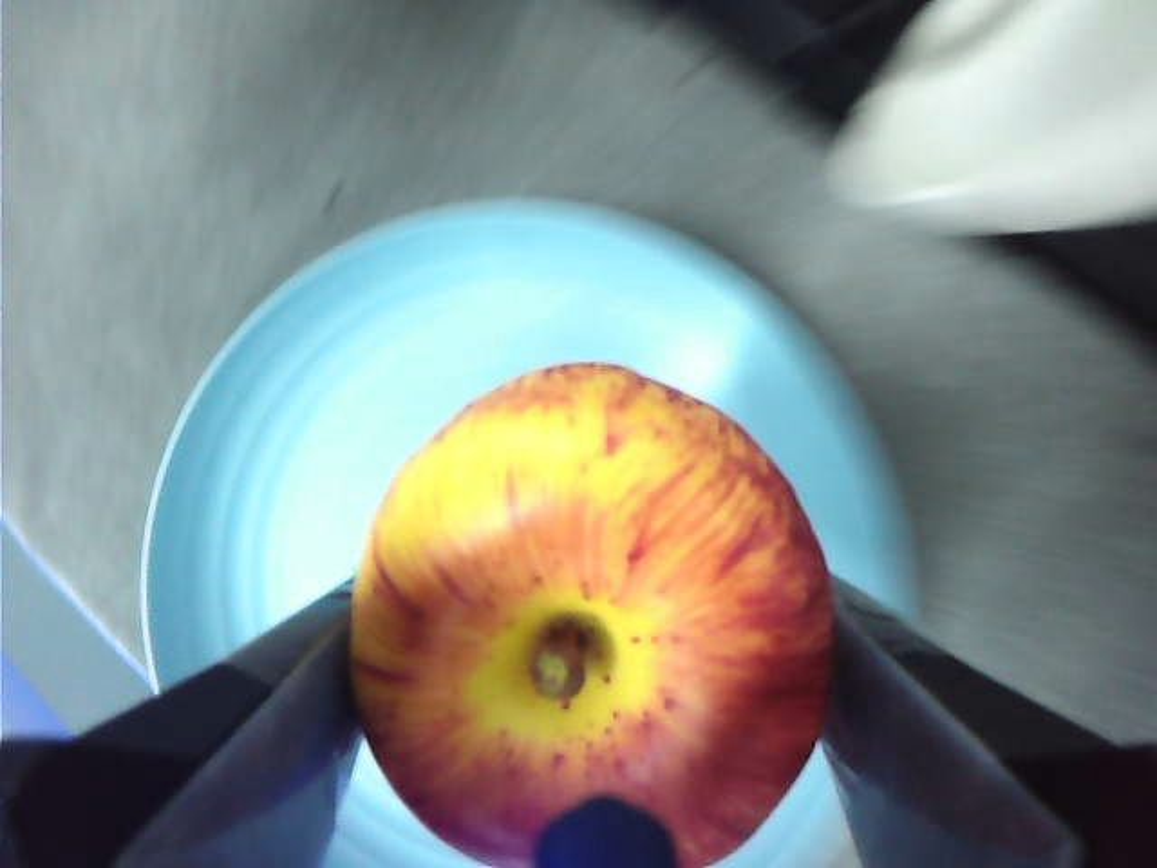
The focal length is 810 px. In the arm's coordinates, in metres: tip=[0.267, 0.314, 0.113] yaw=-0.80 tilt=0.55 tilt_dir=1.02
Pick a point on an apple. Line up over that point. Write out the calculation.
Apple: at (595, 606)
Spot straight below the gripper: (592, 588)
Offset right in the image ≈ 0.006 m
Offset up in the image ≈ -0.001 m
Image right, in the arm's axes = (cos(yaw), sin(yaw)) = (cos(-0.80), sin(-0.80)) = (0.697, -0.717)
Image up, in the arm's axes = (-sin(yaw), cos(yaw)) = (0.717, 0.697)
Move = offset right × image right + offset up × image up = 0.006 × (0.697, -0.717) + (-0.001) × (0.717, 0.697) = (0.003, -0.005) m
New position = tip + move = (0.267, 0.314) + (0.003, -0.005) = (0.270, 0.309) m
Length of the move = √(0.003² + (-0.005)²) = 0.006 m
Lined up already (within 0.02 m)? 0.006 < 0.02, so yes
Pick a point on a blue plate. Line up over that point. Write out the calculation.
Blue plate: at (273, 471)
Spot straight below the gripper: (592, 588)
Offset right in the image ≈ -0.109 m
Offset up in the image ≈ 0.030 m
Image right, in the arm's axes = (cos(yaw), sin(yaw)) = (cos(-0.80), sin(-0.80)) = (0.697, -0.717)
Image up, in the arm's axes = (-sin(yaw), cos(yaw)) = (0.717, 0.697)
Move = offset right × image right + offset up × image up = -0.109 × (0.697, -0.717) + 0.030 × (0.717, 0.697) = (-0.054, 0.099) m
New position = tip + move = (0.267, 0.314) + (-0.054, 0.099) = (0.213, 0.413) m
Length of the move = √((-0.054)² + 0.099²) = 0.113 m
Lined up already (within 0.02 m)? 0.113 ≥ 0.02, so no
